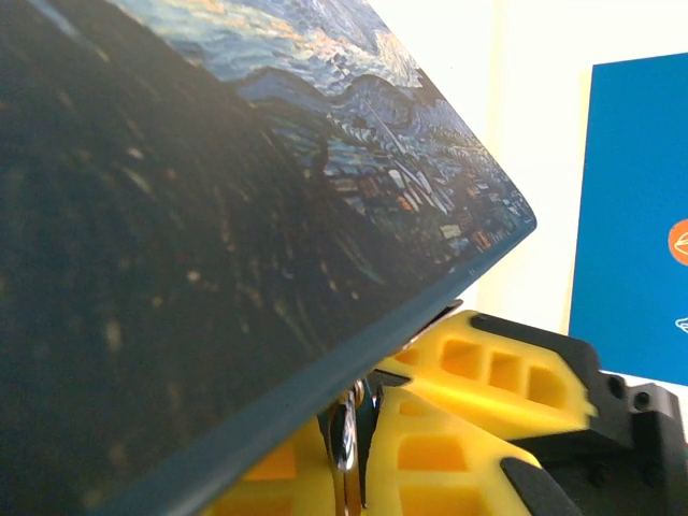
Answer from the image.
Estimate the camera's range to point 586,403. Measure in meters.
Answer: 0.115
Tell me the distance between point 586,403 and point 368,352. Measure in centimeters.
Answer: 8.7
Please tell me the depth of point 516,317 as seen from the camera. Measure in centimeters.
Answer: 64.5
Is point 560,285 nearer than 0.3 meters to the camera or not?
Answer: No.
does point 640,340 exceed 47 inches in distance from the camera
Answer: No.
